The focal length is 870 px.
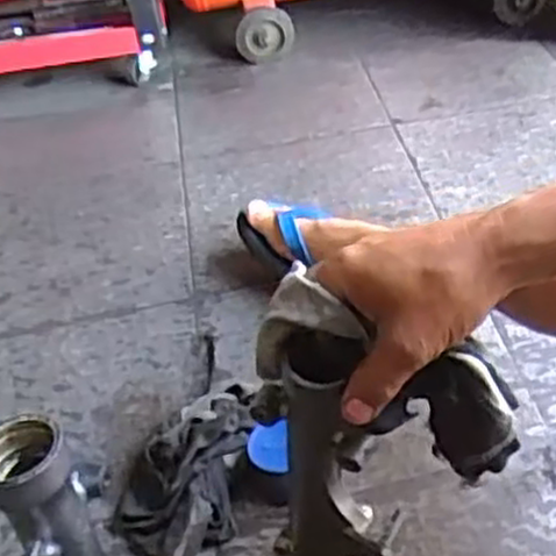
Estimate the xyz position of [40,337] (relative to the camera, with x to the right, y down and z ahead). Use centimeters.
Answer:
(-24.2, 5.9, 95.3)

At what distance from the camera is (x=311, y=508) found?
23.06 inches

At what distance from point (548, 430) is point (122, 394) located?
0.402 metres

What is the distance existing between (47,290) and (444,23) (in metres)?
0.797

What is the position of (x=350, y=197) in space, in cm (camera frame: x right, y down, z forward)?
(9.2, -10.1, 107.0)

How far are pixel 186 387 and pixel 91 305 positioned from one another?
17.5 cm

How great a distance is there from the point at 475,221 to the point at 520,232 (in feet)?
0.081

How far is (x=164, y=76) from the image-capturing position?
54.71 inches

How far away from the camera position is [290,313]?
475mm

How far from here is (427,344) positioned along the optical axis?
1.446 feet

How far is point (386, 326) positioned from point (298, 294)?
54 millimetres

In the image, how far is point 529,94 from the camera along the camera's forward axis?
1.204m

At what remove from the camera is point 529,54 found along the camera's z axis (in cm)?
130.5

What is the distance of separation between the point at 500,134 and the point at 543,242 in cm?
75.3

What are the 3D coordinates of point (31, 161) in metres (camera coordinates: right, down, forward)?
(-0.332, -0.163, 1.237)

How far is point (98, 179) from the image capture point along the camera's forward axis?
117.1 cm

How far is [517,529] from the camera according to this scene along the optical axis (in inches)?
27.17

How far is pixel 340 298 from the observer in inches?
18.38
